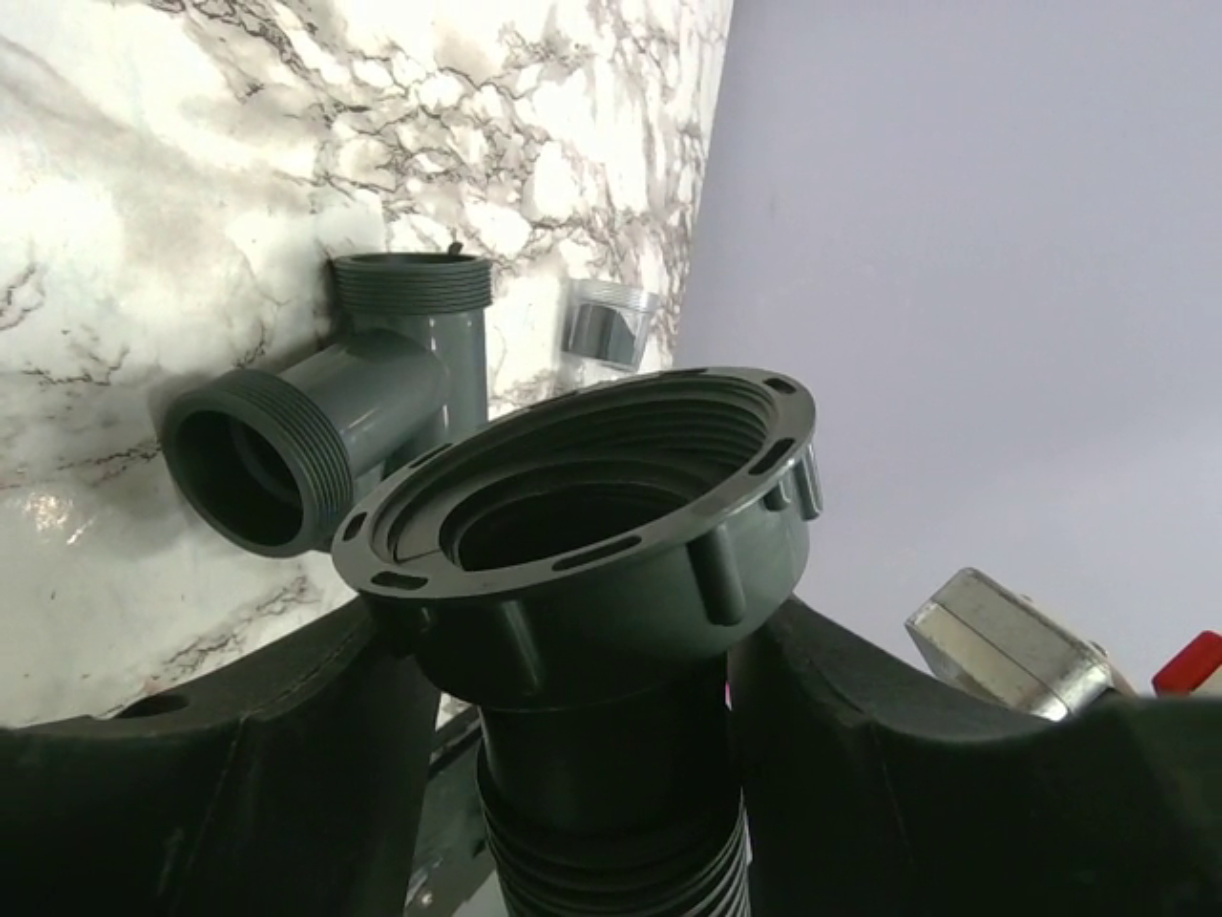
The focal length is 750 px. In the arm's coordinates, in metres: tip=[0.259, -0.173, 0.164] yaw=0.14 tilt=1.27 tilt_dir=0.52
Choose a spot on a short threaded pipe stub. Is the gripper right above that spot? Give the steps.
Short threaded pipe stub: pixel (256, 457)
Where the gripper would land: (38, 452)
Gap right in the picture ≈ 0.052 m
Gap up in the picture ≈ -0.025 m
Picture right, in the arm's axes = (cos(yaw), sin(yaw)) = (cos(0.14), sin(0.14)) = (0.990, 0.140)
Picture up, in the arm's axes = (-sin(yaw), cos(yaw)) = (-0.140, 0.990)
Move = gap right * picture right + gap up * picture up = 0.052 * (0.990, 0.140) + (-0.025) * (-0.140, 0.990) = (0.055, -0.017) m
Target = tip + move = (0.259, -0.173) + (0.055, -0.017) = (0.314, -0.190) m
Distance to move = sqrt(0.055^2 + (-0.017)^2) = 0.058 m
Lined up (within 0.02 m)? 0.058 >= 0.02, so no
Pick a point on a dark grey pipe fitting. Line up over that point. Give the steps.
Dark grey pipe fitting: pixel (367, 419)
Where the gripper would land: (38, 452)
Gap right in the picture ≈ 0.067 m
Gap up in the picture ≈ -0.013 m (as if seen from straight overhead; perspective puts the point's pixel above the landing spot)
Picture right, in the arm's axes = (cos(yaw), sin(yaw)) = (cos(0.14), sin(0.14)) = (0.990, 0.140)
Picture up, in the arm's axes = (-sin(yaw), cos(yaw)) = (-0.140, 0.990)
Move = gap right * picture right + gap up * picture up = 0.067 * (0.990, 0.140) + (-0.013) * (-0.140, 0.990) = (0.068, -0.003) m
Target = tip + move = (0.259, -0.173) + (0.068, -0.003) = (0.327, -0.176) m
Distance to move = sqrt(0.068^2 + (-0.003)^2) = 0.068 m
Lined up before moving (within 0.02 m)? 0.068 >= 0.02, so no
